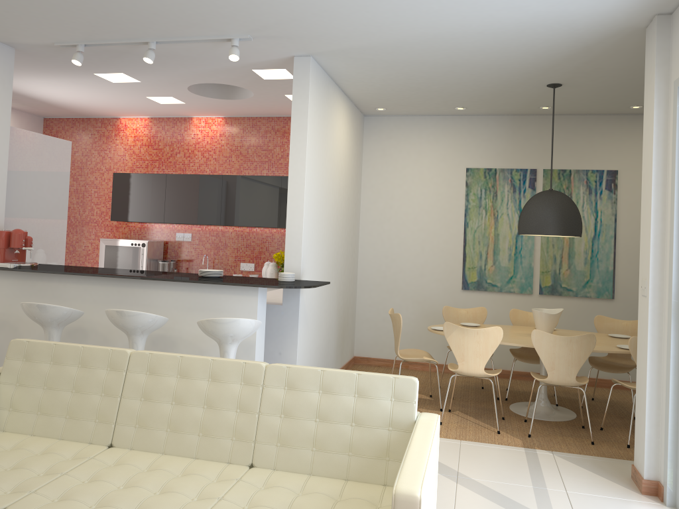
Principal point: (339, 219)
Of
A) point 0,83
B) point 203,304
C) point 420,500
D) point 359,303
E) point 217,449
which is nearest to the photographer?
point 420,500

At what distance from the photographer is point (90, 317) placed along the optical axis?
16.0 feet

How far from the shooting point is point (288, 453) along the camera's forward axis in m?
2.86

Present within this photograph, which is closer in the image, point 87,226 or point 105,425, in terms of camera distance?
point 105,425

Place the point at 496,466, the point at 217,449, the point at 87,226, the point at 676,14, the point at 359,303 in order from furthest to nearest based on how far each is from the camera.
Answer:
the point at 87,226 → the point at 359,303 → the point at 496,466 → the point at 676,14 → the point at 217,449

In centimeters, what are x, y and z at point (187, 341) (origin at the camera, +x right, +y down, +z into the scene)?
(-121, 97, 466)

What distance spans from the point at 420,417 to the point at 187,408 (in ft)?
3.91

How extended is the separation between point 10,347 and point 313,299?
271 centimetres

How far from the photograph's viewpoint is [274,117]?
310 inches

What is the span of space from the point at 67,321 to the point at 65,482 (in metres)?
2.08

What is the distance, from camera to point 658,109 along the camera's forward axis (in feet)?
12.9

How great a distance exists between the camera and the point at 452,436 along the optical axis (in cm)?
485

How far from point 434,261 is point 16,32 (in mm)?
5026

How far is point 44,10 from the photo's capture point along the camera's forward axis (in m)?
4.39

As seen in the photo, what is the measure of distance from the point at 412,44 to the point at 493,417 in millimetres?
3431

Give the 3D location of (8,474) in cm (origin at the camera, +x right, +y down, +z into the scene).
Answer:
(-151, 116, 268)

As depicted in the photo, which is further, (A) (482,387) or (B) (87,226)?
(B) (87,226)

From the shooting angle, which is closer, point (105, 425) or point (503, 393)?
point (105, 425)

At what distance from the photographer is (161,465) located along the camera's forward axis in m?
2.86

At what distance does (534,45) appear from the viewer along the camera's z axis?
4680 mm

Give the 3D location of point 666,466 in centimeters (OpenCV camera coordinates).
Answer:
(206, 155, 370)

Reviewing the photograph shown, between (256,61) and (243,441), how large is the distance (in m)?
3.61

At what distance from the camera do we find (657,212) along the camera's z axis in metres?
3.90
